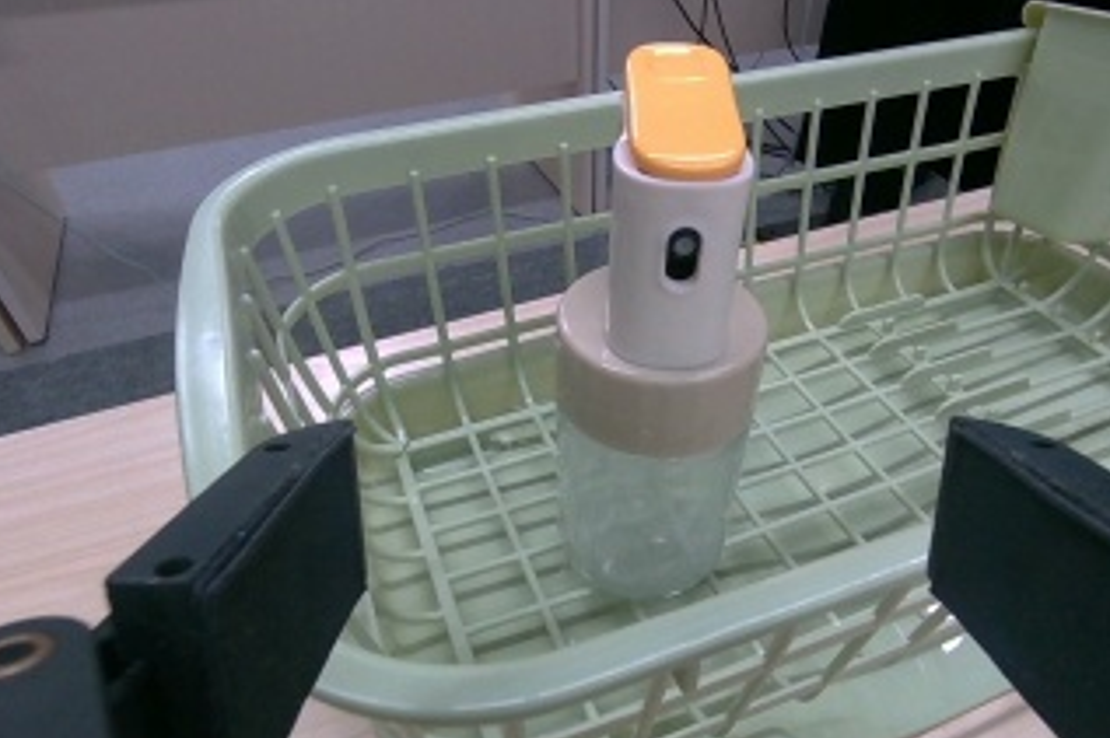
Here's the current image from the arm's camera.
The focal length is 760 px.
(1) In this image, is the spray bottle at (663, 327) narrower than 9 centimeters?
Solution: Yes
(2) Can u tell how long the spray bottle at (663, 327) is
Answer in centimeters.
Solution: Approximately 16.9 centimeters
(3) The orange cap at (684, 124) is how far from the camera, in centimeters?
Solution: Approximately 17.0 centimeters
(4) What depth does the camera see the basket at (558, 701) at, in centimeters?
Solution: Approximately 11.8 centimeters
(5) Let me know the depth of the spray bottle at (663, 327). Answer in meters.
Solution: Approximately 0.189 meters
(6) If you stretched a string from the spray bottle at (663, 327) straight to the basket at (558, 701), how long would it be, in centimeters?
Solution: Approximately 9.9 centimeters
